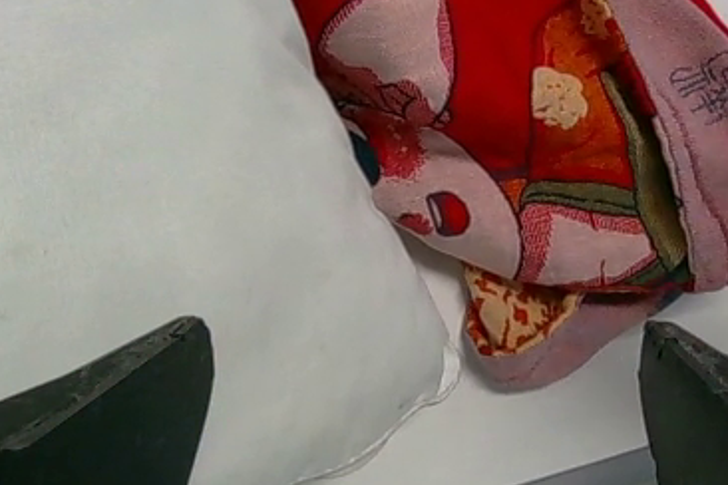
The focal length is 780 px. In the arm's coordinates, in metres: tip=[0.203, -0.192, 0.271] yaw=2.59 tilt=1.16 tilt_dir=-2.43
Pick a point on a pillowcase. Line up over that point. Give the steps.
Pillowcase: pixel (546, 124)
Going straight down, the gripper lands at: (221, 359)
Error right in the picture: about 0.166 m
Error up in the picture: about 0.120 m
Picture right, in the arm's axes = (cos(yaw), sin(yaw)) = (cos(2.59), sin(2.59)) = (-0.852, 0.524)
Picture up, in the arm's axes = (-sin(yaw), cos(yaw)) = (-0.524, -0.852)
Move = error right * picture right + error up * picture up = 0.166 * (-0.852, 0.524) + 0.120 * (-0.524, -0.852) = (-0.204, -0.015) m
New position = tip + move = (0.203, -0.192) + (-0.204, -0.015) = (-0.001, -0.207) m
Distance to move = sqrt((-0.204)^2 + (-0.015)^2) = 0.205 m
Already lined up (within 0.02 m)? 0.205 >= 0.02, so no
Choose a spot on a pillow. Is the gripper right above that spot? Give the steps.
Pillow: pixel (50, 104)
Going straight down, the gripper lands at: (221, 359)
Error right in the picture: about -0.058 m
Error up in the picture: about 0.062 m
Picture right, in the arm's axes = (cos(yaw), sin(yaw)) = (cos(2.59), sin(2.59)) = (-0.852, 0.524)
Picture up, in the arm's axes = (-sin(yaw), cos(yaw)) = (-0.524, -0.852)
Move = error right * picture right + error up * picture up = -0.058 * (-0.852, 0.524) + 0.062 * (-0.524, -0.852) = (0.017, -0.083) m
New position = tip + move = (0.203, -0.192) + (0.017, -0.083) = (0.220, -0.275) m
Distance to move = sqrt(0.017^2 + (-0.083)^2) = 0.085 m
Lined up (within 0.02 m)? 0.085 >= 0.02, so no
